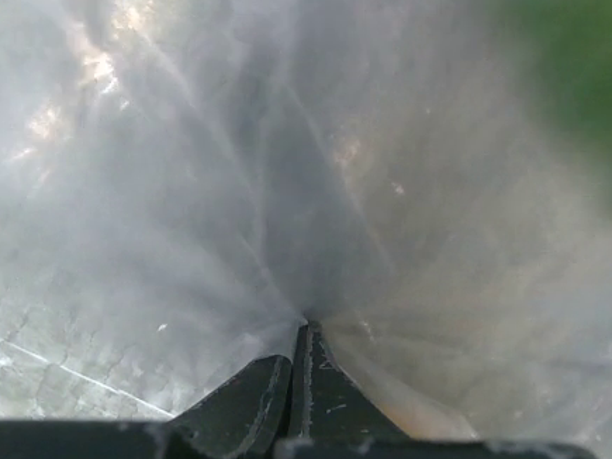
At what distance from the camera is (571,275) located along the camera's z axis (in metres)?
0.153

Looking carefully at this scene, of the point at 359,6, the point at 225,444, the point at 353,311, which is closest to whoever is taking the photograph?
the point at 225,444

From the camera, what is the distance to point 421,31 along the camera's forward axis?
0.407 ft

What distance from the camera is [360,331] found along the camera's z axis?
153 millimetres

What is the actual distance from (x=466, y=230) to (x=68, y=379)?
0.116 m

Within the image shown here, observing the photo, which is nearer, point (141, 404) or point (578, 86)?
point (578, 86)

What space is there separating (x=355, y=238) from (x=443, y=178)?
0.088 ft

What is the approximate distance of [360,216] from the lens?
0.459ft

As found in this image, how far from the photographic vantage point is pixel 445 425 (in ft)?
0.561

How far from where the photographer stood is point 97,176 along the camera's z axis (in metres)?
0.130

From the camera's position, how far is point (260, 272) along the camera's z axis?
0.470ft

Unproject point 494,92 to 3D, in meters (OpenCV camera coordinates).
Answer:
(0.045, -0.032, 0.131)

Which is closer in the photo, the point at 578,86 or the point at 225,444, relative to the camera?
the point at 225,444

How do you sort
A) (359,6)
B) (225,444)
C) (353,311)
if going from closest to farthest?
(225,444), (359,6), (353,311)

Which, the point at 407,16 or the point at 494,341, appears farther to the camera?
the point at 494,341

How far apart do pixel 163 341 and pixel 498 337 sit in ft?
0.315

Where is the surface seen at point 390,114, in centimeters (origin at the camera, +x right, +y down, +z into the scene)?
(2.0, -2.7, 13.0)

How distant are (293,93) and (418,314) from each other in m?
0.070

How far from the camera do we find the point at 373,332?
154 mm

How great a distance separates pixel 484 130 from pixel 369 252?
4.2cm

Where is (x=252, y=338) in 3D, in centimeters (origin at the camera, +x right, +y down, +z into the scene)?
(-1.5, 3.0, 15.1)

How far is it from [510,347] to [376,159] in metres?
0.073

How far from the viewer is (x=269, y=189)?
135mm
